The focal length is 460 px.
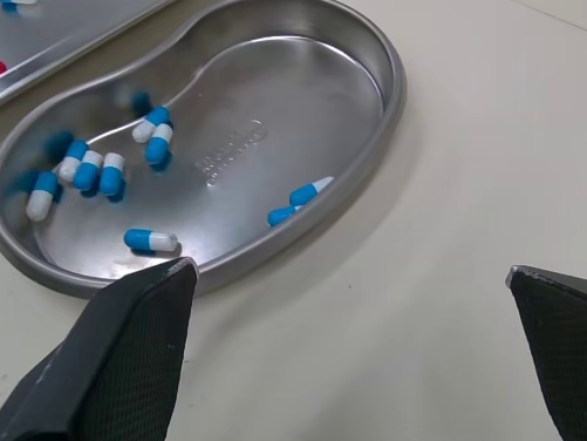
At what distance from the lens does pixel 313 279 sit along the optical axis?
16.8 centimetres

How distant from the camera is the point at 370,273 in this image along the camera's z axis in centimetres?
16.9

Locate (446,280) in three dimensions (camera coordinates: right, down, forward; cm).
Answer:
(5.6, 2.2, 16.5)

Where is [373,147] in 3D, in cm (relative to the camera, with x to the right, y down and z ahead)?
(3.0, -2.8, 17.3)

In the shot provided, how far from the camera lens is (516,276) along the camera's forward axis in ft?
0.318

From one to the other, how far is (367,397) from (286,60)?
0.170 m

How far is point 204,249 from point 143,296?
0.104 meters

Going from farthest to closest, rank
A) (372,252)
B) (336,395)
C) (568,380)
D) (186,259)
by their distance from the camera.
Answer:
1. (372,252)
2. (336,395)
3. (186,259)
4. (568,380)

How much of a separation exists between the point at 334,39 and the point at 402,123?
6.3cm

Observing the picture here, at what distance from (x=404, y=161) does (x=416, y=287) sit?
0.062 meters

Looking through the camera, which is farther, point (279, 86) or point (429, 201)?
point (279, 86)

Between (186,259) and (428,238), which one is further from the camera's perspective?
(428,238)

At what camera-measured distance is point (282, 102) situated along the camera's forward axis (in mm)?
224

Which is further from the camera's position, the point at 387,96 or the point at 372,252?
the point at 387,96

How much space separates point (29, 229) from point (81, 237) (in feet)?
0.060

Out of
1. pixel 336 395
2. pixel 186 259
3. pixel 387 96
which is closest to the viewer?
pixel 186 259

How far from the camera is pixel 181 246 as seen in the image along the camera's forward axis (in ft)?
0.587

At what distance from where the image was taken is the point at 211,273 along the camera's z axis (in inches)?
5.75

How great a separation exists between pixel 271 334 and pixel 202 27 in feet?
0.495

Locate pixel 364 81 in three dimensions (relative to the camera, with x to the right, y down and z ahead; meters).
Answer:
(0.036, -0.069, 0.230)

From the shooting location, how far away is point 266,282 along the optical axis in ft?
0.553

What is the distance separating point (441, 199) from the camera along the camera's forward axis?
7.36 inches

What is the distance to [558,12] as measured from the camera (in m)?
0.262
